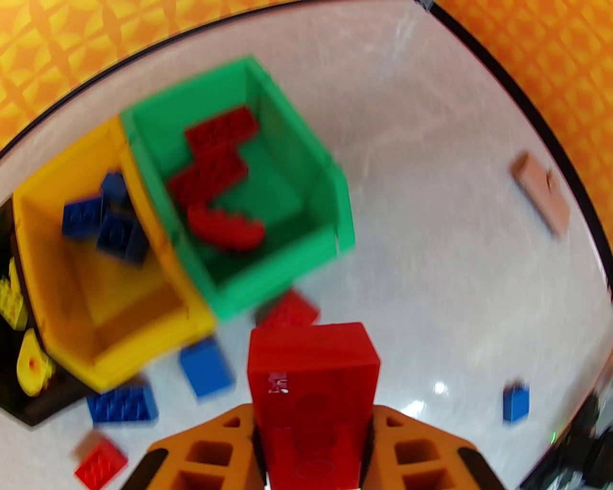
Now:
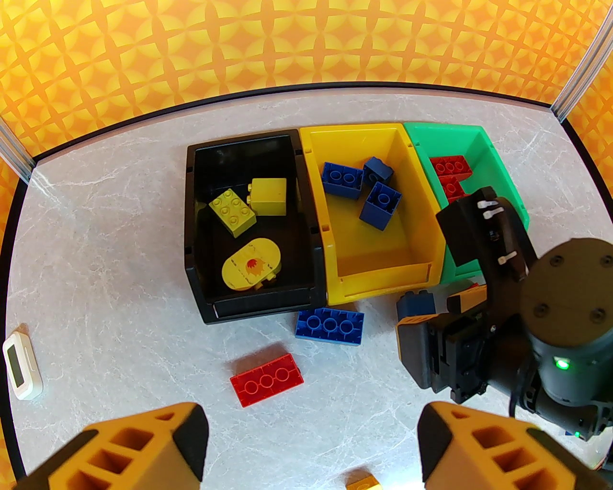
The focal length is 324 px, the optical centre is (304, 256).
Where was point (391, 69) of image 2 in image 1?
[154, 27]
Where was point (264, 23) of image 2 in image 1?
out of view
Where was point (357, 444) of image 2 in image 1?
out of view
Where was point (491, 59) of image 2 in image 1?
out of view
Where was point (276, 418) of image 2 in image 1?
out of view
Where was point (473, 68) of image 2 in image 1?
out of view
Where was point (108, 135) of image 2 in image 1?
out of view
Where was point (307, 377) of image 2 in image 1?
[132, 456]
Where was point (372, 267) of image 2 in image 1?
[144, 319]
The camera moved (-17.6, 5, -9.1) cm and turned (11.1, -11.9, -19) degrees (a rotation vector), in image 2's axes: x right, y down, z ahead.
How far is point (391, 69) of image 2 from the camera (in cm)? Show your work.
Same point in image 1: (154, 27)
Lens distortion: too large to triangulate
Depth ≈ 46.1 cm
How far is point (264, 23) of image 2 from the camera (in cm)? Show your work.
Same point in image 1: out of view, so can't triangulate
Depth ≈ 35.4 cm
